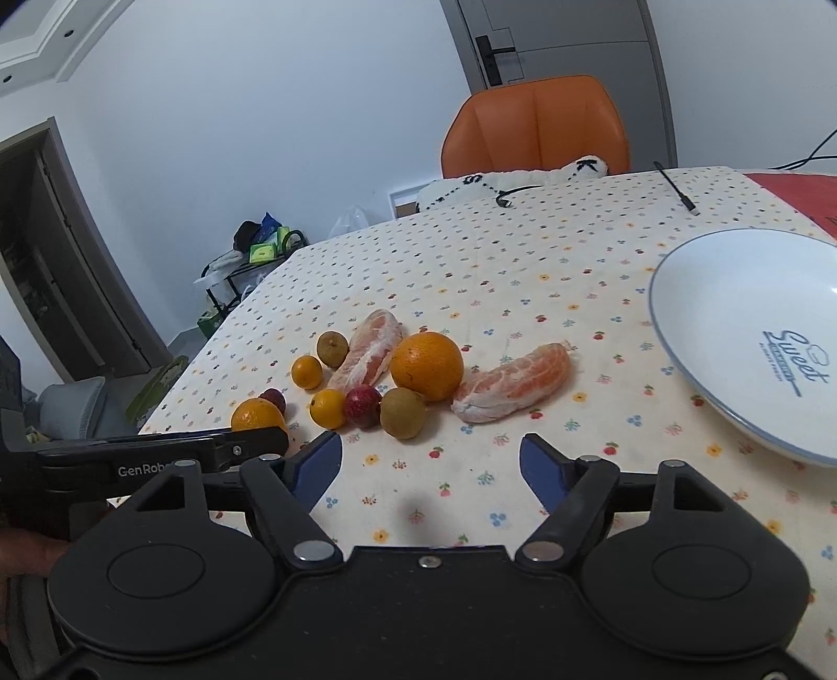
Suppose a half-photo thumbnail must exclude the part of the white bowl located at (733, 293). Which half, left or right, should it show?
a. left
b. right
Answer: a
Could the gripper sweep through the whole right half of the photo and hit the part of the white bowl located at (733, 293)?
a. yes
b. no
Answer: a
